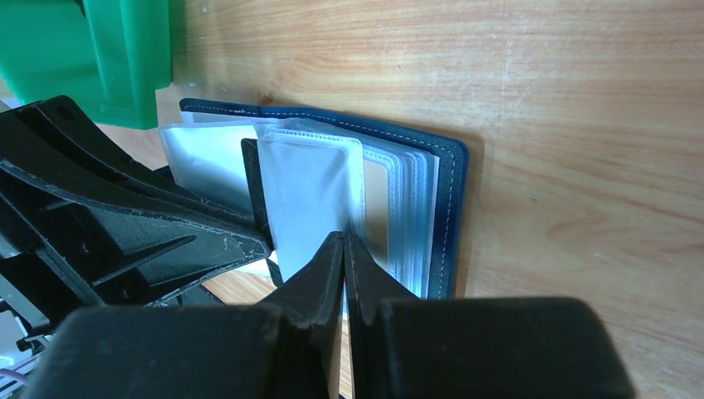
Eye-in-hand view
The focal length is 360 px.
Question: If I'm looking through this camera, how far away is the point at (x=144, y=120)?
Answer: About 0.217 meters from the camera.

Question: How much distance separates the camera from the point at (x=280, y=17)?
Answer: It's 0.150 meters away.

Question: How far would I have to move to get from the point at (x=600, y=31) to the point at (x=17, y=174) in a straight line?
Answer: Around 0.194 meters, point to point.

